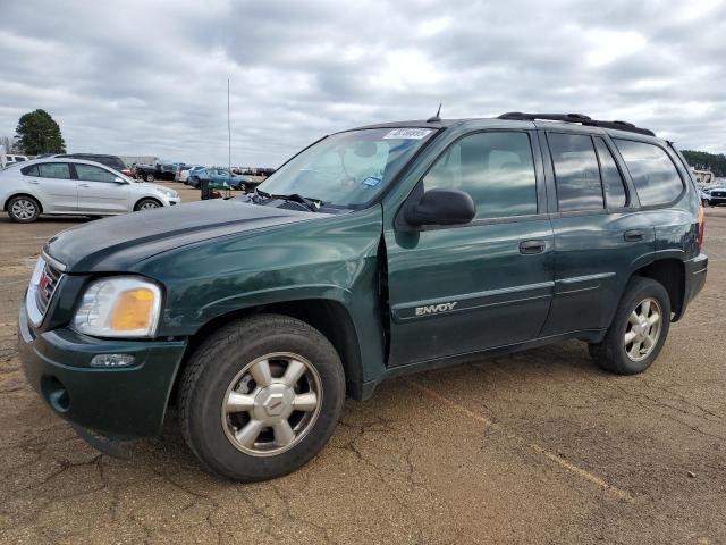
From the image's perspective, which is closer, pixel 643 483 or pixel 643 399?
pixel 643 483

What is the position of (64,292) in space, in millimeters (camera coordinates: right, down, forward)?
(-1268, 84, 2508)

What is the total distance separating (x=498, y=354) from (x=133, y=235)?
2173mm

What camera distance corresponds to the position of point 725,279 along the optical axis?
342 inches

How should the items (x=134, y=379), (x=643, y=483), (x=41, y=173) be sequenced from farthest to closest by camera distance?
(x=41, y=173)
(x=643, y=483)
(x=134, y=379)

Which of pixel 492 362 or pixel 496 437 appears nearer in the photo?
pixel 496 437

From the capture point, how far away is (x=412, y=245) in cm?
303

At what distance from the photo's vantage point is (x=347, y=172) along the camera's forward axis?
3.54 meters

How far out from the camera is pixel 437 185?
10.6 feet

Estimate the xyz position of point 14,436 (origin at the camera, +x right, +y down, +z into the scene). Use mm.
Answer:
(-1814, 853, 3074)

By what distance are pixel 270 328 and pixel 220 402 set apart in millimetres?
380

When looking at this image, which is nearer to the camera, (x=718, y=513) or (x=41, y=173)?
(x=718, y=513)

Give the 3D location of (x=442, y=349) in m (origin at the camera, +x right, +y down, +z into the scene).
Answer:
(0.44, 0.42, 3.26)

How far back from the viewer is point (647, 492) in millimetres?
2812

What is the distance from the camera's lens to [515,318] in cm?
348

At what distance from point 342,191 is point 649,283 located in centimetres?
241

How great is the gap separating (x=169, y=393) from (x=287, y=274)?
0.72 meters

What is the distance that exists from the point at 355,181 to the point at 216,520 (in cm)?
189

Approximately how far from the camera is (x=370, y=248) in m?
2.93

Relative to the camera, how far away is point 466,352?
3385mm

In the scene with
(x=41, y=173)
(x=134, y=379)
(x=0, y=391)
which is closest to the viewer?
(x=134, y=379)

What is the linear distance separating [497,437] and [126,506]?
1.92m

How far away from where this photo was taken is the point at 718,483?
2930 millimetres
